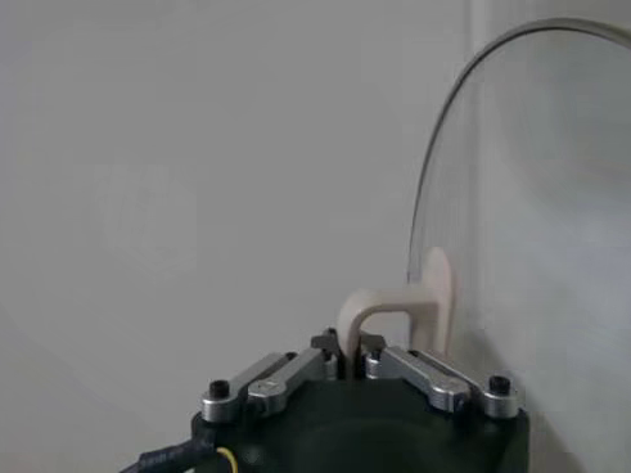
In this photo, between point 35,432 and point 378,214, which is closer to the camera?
point 378,214

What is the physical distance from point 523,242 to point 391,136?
221 mm

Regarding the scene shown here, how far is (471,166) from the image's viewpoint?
0.556 meters

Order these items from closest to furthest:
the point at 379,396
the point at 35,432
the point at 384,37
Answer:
1. the point at 379,396
2. the point at 384,37
3. the point at 35,432

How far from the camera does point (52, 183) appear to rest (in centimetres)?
58.6

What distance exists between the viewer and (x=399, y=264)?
59.8cm

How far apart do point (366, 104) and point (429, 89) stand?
82mm

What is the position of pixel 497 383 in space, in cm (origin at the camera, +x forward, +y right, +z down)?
(15.6, 6.9, 5.5)

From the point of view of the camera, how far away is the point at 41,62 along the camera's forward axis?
0.541 metres

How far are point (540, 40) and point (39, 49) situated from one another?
574 millimetres

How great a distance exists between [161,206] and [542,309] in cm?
48.6

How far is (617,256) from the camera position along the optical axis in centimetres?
27.9

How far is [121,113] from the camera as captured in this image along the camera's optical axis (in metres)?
0.562

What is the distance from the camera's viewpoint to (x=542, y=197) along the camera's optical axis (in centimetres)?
37.5

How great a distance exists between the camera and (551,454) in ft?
1.313

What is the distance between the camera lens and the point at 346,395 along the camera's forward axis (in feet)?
0.543

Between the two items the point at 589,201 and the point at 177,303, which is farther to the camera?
the point at 177,303

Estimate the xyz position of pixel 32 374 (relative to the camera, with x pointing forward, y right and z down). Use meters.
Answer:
(0.662, -0.443, 0.216)

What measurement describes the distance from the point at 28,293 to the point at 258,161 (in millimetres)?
398

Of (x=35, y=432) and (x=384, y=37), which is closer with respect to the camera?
(x=384, y=37)

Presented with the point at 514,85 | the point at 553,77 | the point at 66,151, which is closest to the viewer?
the point at 553,77

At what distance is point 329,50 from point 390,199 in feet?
0.678

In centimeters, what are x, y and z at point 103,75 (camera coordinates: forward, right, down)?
(55.0, -27.4, -20.8)
